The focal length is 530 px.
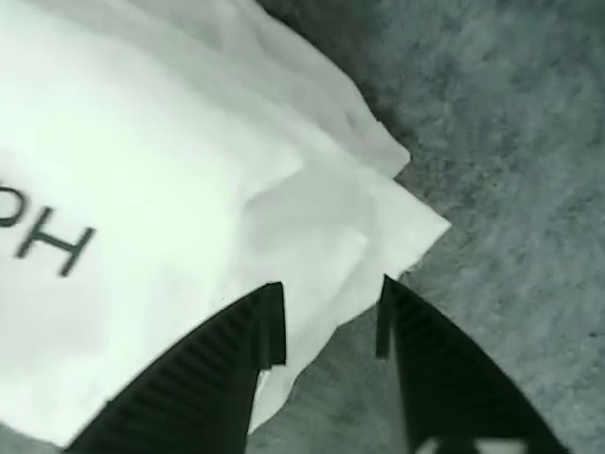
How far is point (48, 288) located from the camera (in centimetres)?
19.9

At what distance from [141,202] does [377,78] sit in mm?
89

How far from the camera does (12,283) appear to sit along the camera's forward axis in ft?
0.65

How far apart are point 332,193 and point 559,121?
7.8cm

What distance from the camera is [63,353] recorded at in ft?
0.69

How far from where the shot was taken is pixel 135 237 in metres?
0.19

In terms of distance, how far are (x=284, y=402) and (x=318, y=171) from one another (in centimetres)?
10.2

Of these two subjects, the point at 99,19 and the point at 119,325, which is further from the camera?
the point at 119,325

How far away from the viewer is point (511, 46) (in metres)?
0.16

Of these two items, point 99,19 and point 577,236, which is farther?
point 577,236

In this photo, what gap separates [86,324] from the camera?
204 mm

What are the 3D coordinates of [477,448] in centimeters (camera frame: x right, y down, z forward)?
(2.5, 3.1, 7.7)

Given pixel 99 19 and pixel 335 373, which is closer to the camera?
pixel 99 19

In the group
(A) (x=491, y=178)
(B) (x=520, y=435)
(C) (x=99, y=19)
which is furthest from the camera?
(A) (x=491, y=178)

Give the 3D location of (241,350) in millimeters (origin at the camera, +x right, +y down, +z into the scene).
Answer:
(-12, 25, 109)

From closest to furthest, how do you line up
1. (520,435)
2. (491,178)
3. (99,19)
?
1. (520,435)
2. (99,19)
3. (491,178)

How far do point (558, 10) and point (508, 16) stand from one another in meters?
0.01

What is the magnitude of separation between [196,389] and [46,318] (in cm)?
13.1

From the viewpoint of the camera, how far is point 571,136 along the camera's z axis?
175 mm

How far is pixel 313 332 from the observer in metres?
0.20

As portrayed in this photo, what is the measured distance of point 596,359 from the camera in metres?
0.21

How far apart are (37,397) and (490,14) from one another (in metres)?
0.22

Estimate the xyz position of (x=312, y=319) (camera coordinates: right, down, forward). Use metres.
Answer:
(0.004, 0.033, 0.194)
